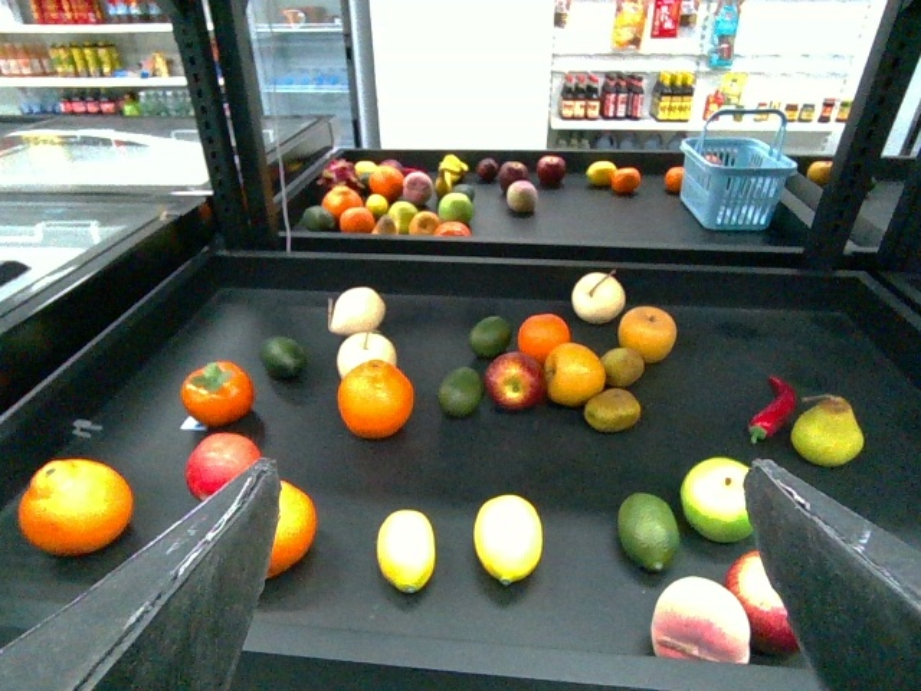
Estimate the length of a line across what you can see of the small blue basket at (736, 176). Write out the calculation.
Actual size ≈ 28.3 cm
Opposite edges: (685, 170), (796, 170)
Apparent size = 796 - 685 = 111 px
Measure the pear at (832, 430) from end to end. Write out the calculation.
Actual size ≈ 8.0 cm
Opposite edges: (804, 459), (852, 411)
Apparent size = sqrt((852 - 804)^2 + (459 - 411)^2) = 68 px
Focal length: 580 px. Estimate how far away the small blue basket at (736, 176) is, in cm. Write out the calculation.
Distance from the camera = focal length * actual size / apparent size = 580 * 28.3 / 111 = 147.9 cm
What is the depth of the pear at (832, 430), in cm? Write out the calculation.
Distance from the camera = focal length * actual size / apparent size = 580 * 8.0 / 68 = 68.2 cm
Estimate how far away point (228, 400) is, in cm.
73.9
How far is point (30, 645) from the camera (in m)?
0.061
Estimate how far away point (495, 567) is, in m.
0.550
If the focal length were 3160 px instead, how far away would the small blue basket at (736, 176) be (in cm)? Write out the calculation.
Distance from the camera = focal length * actual size / apparent size = 3160 * 28.3 / 111 = 805.7 cm
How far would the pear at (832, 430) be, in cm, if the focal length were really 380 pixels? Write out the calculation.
Distance from the camera = focal length * actual size / apparent size = 380 * 8.0 / 68 = 44.7 cm
